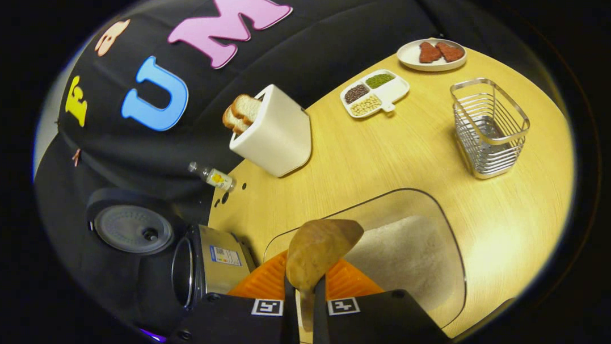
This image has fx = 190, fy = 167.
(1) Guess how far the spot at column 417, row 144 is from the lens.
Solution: From where the picture was taken, the spot at column 417, row 144 is about 25.3 centimetres away.
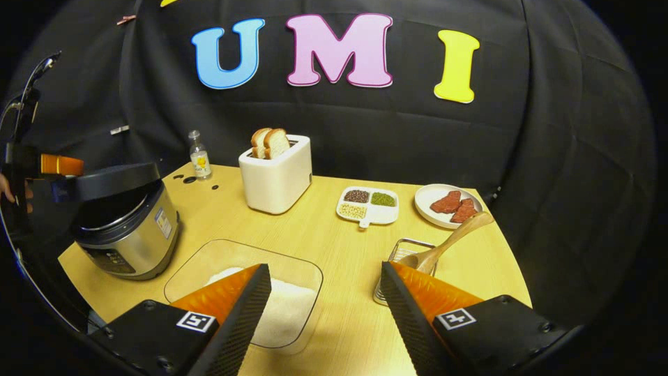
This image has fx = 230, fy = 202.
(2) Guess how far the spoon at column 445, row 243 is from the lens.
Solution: From where the picture was taken, the spoon at column 445, row 243 is about 29.0 centimetres away.
